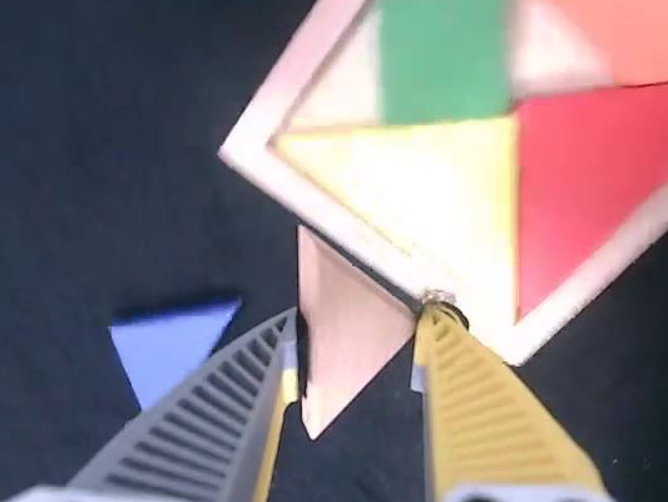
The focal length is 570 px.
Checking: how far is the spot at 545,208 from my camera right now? Its depth is about 6.6 inches.
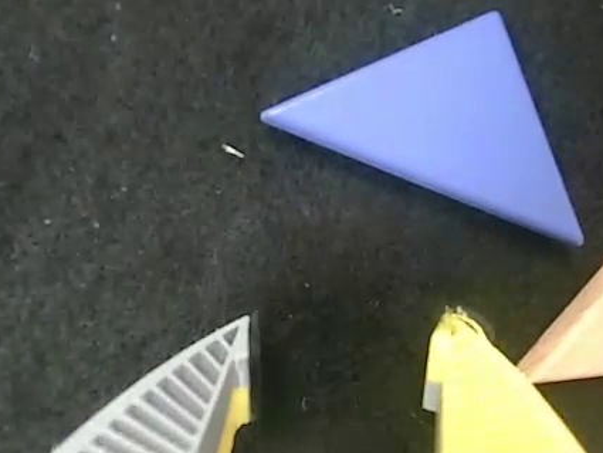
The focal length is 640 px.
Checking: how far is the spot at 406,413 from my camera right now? Its depth is about 5.2 inches.
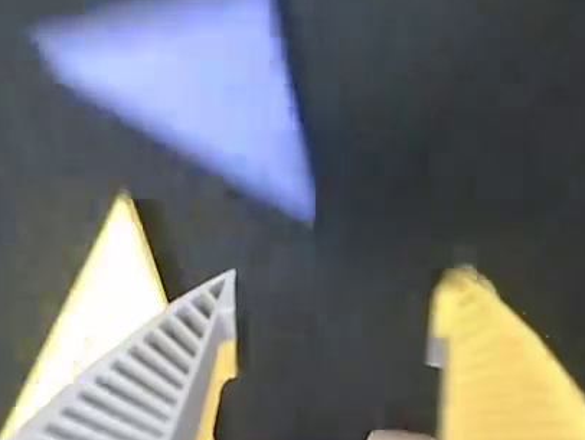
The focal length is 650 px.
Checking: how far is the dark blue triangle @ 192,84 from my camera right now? Its depth is about 5.7 inches.
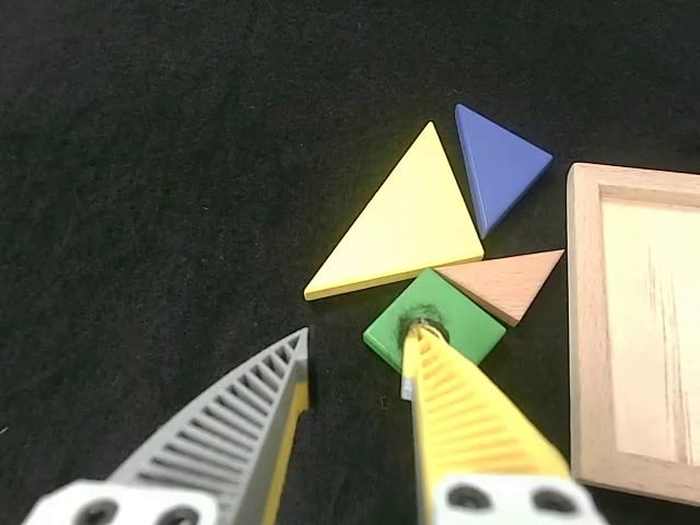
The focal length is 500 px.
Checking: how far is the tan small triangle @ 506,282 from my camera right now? Its depth is about 7.0 inches.
